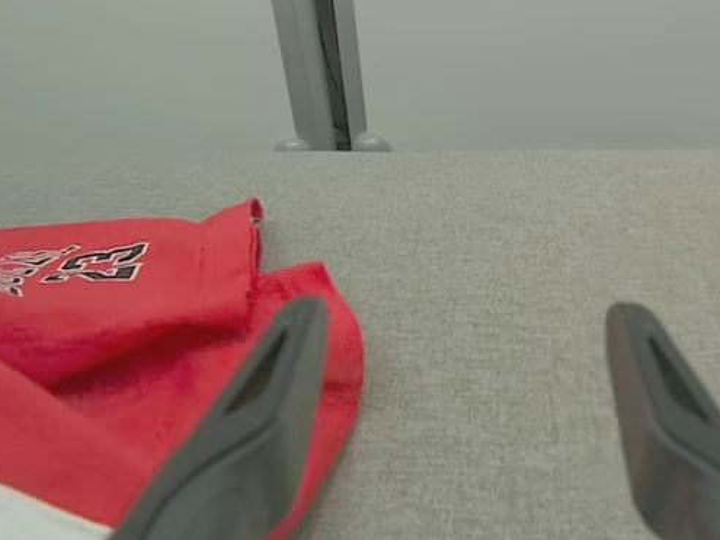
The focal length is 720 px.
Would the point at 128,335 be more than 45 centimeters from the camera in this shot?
Nope
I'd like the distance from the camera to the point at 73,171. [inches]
16.1 inches or so.
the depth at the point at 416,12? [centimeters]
It's 63.1 centimeters away.
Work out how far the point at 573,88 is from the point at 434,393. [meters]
Looks like 0.499 meters.
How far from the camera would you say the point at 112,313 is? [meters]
0.231 meters, roughly.
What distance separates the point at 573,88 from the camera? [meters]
Approximately 0.637 meters.
